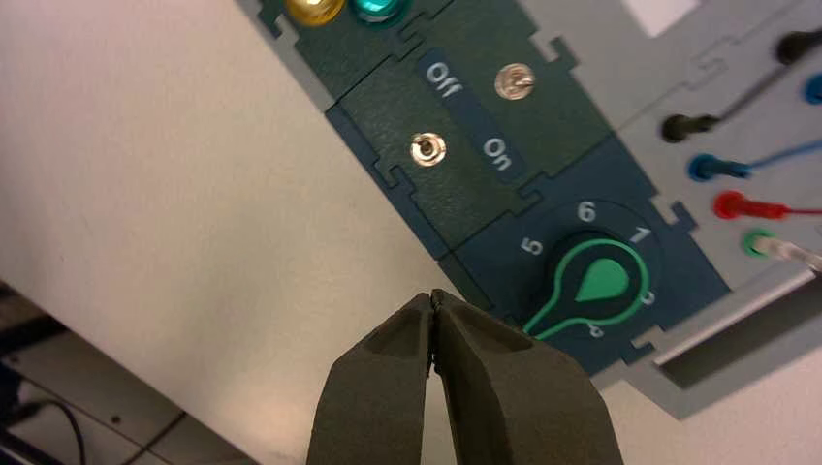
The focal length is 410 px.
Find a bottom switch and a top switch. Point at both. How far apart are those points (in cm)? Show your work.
Bottom switch: pixel (426, 149), depth ≈ 21.2 cm
Top switch: pixel (514, 79), depth ≈ 20.1 cm
Gap in the image plane ≈ 5.3 cm
Depth gap = 21.2 − 20.1 = 1.1 cm
Distance = √(gap in the image plane² + depth gap²) = √(5.3² + 1.1²) = 5.4 cm
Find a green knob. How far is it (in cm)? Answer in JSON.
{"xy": [601, 281], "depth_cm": 18.9}
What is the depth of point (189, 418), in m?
0.494
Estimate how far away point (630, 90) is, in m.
0.194
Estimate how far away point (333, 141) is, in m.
0.307
